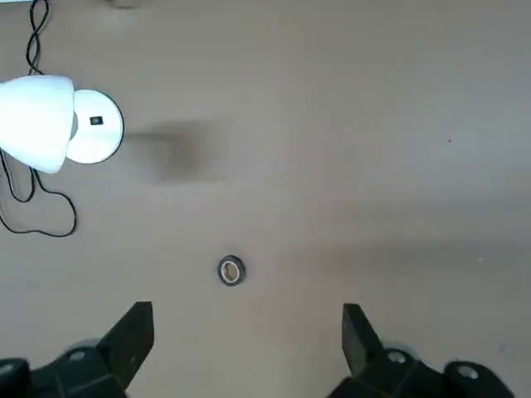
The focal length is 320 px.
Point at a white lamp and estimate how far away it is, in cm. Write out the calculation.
Position in the image: (52, 122)
Edges: (61, 76), (61, 165)
Size in the image = 165 - 76 = 89 px
True size ≈ 9.8 cm
Depth = focal length * true size / size in the image = 320 * 9.8 / 89 = 35.2 cm
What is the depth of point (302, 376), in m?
0.621
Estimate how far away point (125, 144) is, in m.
0.615
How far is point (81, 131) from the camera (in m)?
0.595
